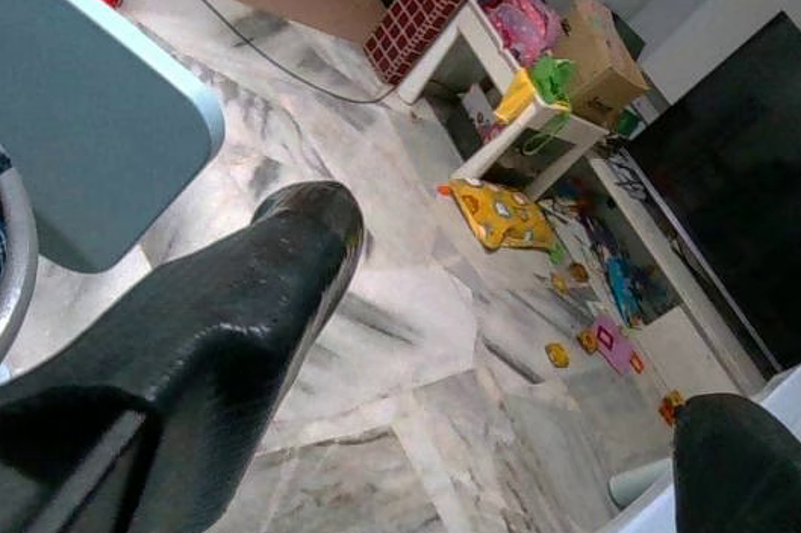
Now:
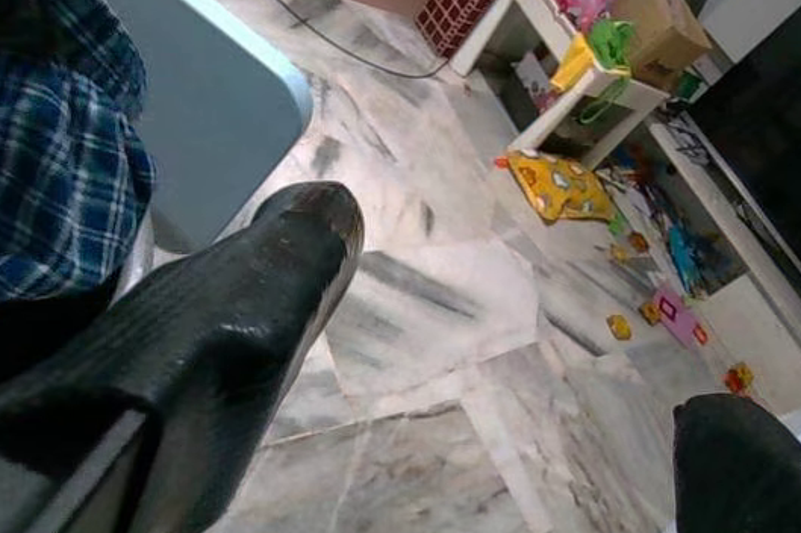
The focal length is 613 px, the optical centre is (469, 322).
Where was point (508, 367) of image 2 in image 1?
[443, 393]
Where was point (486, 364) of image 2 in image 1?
[422, 390]
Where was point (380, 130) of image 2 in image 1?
[322, 153]
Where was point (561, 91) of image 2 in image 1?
[504, 123]
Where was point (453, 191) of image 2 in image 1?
[395, 216]
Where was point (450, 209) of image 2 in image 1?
[391, 234]
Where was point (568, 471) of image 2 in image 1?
[501, 499]
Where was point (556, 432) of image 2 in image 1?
[490, 459]
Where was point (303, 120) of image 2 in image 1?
[214, 141]
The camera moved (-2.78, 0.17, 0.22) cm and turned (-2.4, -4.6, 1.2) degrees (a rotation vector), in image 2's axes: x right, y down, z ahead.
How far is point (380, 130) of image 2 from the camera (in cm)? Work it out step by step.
In image 1: (322, 153)
Lens distortion: small
Corrected for the turn = (322, 153) rotated by (2.4, 4.6, -1.2) degrees = (368, 131)
Shift in x = 368 - 380 = -12 px
Pixels from centre = 368 - 469 = -101 px
Depth = (focal length × move right - pixels from centre × move ahead) / shift = (613 × (-2.78) - (-101) × 0.22) / (-12) = (-1704.14 - (-22.22)) / (-12) = -1681.92 / (-12) = 140.2 cm
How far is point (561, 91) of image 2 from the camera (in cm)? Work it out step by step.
In image 1: (504, 123)
Lens distortion: small
Corrected for the turn = (504, 123) rotated by (2.4, 4.6, -1.2) degrees = (550, 91)
Shift in x = 550 - 561 = -11 px
Pixels from centre = 550 - 469 = 81 px
Depth = (focal length × move right - pixels from centre × move ahead) / shift = (613 × (-2.78) - 81 × 0.22) / (-11) = (-1704.14 - 17.82) / (-11) = -1721.96 / (-11) = 156.5 cm
